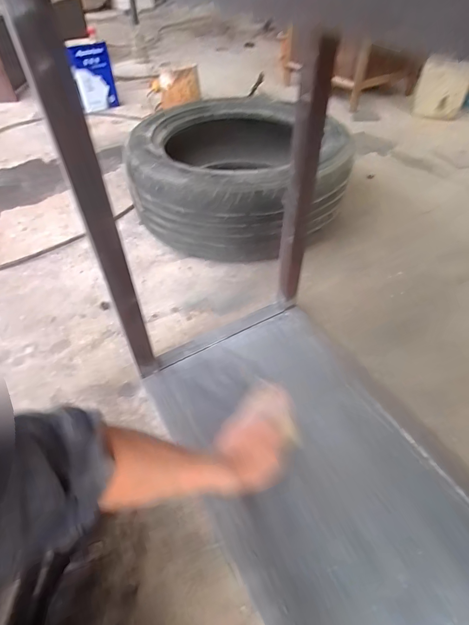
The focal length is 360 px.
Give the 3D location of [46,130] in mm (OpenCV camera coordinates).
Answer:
(-822, -794, 1558)

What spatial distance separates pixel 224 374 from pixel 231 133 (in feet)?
2.619

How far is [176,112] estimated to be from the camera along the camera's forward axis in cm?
103.9

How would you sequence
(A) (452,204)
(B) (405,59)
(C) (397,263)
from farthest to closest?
(B) (405,59)
(A) (452,204)
(C) (397,263)

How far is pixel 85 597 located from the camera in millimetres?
363

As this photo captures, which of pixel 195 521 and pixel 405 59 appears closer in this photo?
pixel 195 521

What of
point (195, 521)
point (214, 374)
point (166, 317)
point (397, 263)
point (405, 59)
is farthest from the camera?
point (405, 59)

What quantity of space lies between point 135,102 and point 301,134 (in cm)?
164.9

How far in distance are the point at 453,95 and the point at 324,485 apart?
1.711 m

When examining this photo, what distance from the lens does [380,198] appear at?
3.661 ft

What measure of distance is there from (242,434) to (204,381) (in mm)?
124

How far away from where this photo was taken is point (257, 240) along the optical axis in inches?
32.41

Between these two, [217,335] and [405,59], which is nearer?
[217,335]

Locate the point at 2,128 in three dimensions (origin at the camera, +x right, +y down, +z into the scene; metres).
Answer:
(-1.012, -0.802, 1.558)

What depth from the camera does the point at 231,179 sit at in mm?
749

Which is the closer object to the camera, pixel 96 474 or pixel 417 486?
pixel 96 474

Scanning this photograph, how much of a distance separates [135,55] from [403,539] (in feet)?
8.840

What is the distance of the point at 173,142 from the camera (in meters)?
1.057

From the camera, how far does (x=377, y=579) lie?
447 mm

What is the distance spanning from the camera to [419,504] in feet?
1.624

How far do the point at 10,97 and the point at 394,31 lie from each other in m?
1.943

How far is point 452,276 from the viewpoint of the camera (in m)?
0.876

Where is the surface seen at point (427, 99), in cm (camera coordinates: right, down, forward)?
(84.2, -92.9, 155.8)
